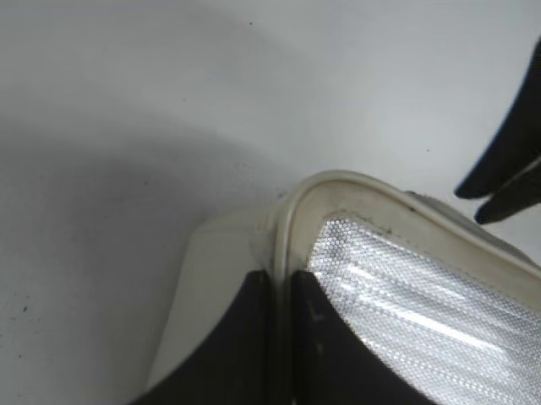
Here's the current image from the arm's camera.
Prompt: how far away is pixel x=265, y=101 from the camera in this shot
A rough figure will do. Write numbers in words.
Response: twenty-nine centimetres

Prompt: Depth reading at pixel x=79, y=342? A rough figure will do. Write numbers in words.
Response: twenty-three centimetres

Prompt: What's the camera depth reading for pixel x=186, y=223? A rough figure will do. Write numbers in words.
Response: twenty-six centimetres

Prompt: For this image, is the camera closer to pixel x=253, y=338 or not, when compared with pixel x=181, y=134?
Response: yep

